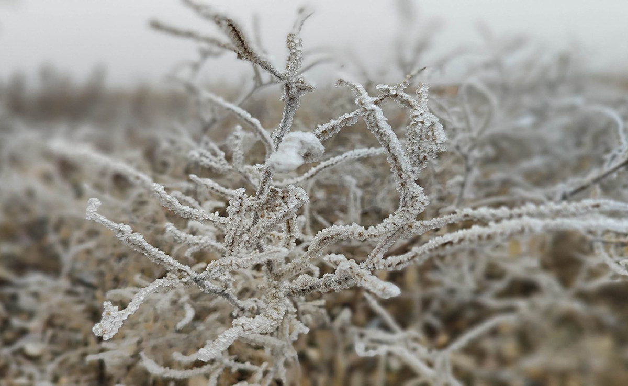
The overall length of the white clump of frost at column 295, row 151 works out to 0.8 inches.
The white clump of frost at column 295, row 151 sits 6.7 inches from the camera.
